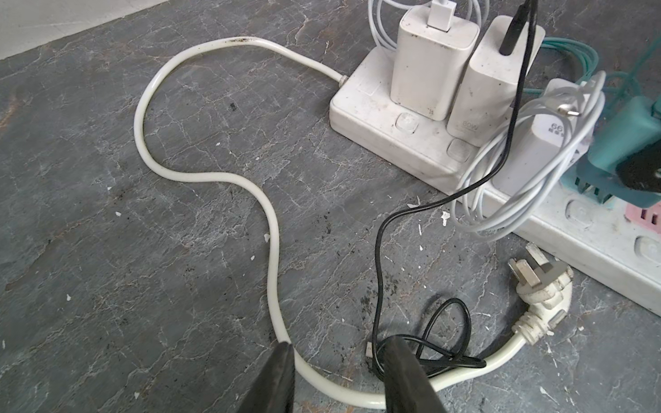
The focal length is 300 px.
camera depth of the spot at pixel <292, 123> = 26.4 centimeters
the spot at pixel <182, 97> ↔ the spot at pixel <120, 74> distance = 7.2 centimeters
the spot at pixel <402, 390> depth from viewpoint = 7.7 centimeters
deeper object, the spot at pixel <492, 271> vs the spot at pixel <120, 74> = the spot at pixel <120, 74>
